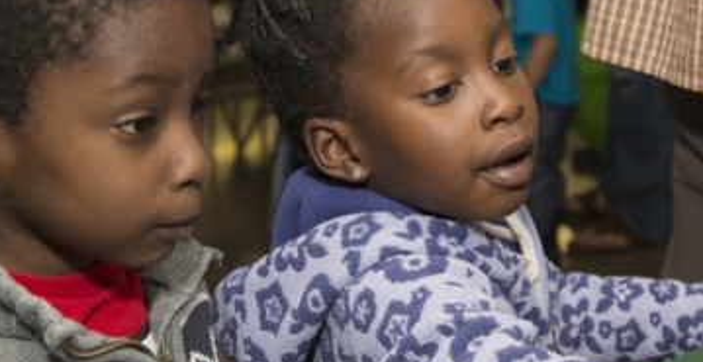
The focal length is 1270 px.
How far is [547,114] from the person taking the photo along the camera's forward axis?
13.1 ft

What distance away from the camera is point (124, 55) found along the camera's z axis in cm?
109

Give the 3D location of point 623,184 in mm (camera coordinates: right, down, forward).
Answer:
(893, 12, 4128)

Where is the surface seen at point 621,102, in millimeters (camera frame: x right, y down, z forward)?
(873, -254, 4068)

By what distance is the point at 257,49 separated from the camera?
1.41 m

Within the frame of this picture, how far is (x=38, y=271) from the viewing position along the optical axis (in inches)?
47.1

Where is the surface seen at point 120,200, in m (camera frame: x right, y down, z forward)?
(-0.19, 0.02, 1.10)

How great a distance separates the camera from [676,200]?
6.39 feet

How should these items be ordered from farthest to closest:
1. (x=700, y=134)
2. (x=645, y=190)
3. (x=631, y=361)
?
1. (x=645, y=190)
2. (x=700, y=134)
3. (x=631, y=361)

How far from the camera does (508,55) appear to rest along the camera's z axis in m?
1.33

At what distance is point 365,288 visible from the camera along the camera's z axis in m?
1.19

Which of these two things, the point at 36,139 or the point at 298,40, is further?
the point at 298,40

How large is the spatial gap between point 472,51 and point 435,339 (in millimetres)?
336

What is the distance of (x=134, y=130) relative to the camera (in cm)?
110

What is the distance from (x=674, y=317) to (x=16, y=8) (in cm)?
85

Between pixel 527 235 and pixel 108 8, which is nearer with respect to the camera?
pixel 108 8

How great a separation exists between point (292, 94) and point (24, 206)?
1.15ft

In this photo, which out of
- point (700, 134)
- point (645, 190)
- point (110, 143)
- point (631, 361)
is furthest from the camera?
point (645, 190)

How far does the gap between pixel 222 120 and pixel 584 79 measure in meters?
1.87

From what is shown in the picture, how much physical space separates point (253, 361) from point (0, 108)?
0.39m

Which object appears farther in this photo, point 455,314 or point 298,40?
point 298,40

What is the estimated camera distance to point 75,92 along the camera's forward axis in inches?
42.6

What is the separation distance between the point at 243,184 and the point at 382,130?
3688 mm
